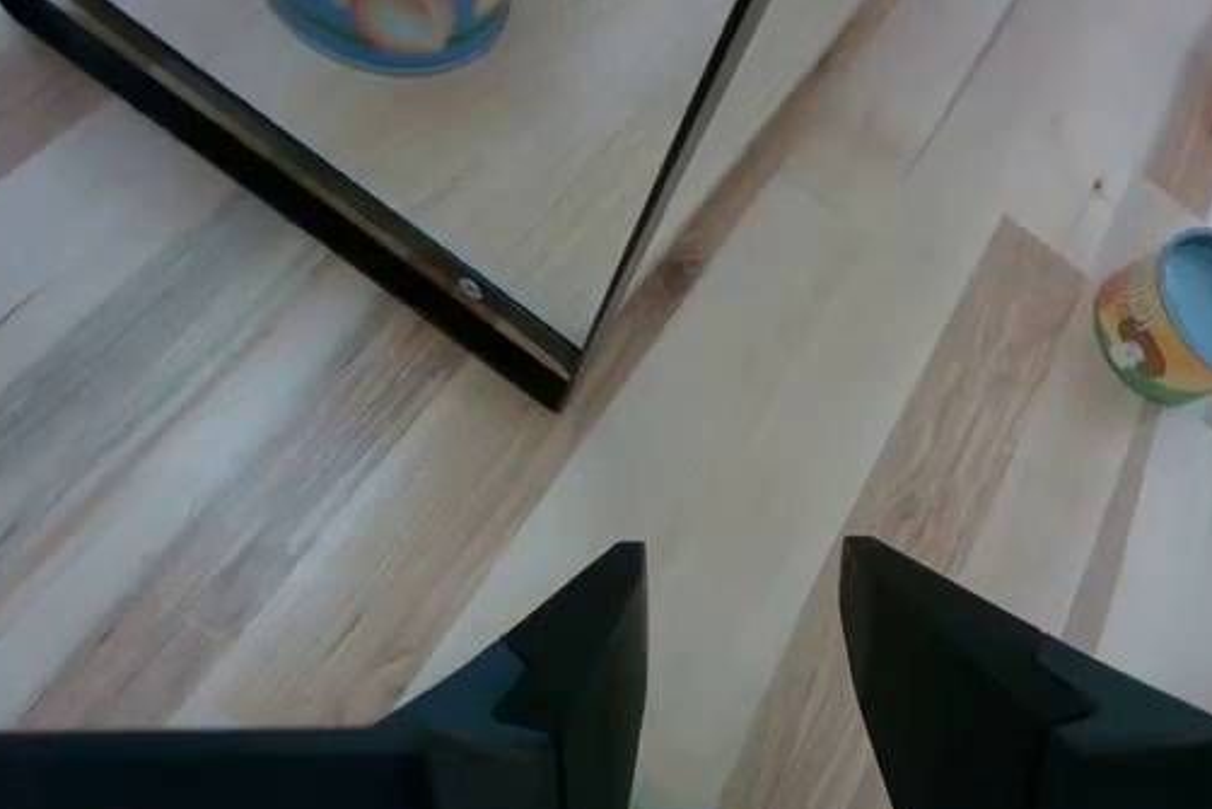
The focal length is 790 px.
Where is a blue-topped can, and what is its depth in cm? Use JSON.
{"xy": [409, 35], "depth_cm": 21.6}
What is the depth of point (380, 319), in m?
0.24
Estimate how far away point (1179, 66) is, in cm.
39.3
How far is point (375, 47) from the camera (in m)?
0.21
